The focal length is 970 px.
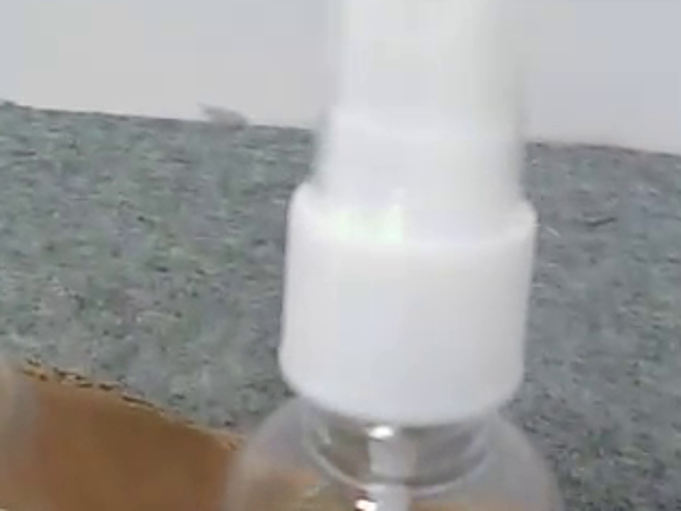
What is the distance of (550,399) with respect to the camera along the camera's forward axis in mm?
271

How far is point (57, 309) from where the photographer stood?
11.35 inches

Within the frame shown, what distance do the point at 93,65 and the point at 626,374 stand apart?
0.601 ft

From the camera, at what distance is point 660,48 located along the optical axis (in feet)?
1.004

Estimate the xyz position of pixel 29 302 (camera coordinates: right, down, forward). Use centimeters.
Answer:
(-9.0, 1.4, 29.1)

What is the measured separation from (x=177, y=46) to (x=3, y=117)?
0.066m

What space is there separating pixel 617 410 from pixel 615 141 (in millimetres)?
100

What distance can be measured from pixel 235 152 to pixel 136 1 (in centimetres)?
5.3

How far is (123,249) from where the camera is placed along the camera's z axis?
0.994ft

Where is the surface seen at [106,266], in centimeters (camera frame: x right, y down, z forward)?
(-7.0, 0.4, 29.9)

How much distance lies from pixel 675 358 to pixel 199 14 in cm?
17.4

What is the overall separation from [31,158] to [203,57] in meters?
0.063

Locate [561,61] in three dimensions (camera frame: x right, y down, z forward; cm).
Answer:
(6.9, -6.1, 30.7)

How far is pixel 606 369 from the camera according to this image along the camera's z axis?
28.1 centimetres

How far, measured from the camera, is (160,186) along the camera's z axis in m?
0.315

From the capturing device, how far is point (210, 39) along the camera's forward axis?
30.0cm

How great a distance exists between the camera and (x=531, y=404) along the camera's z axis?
27.0 centimetres

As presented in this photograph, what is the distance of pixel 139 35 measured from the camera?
0.299 m
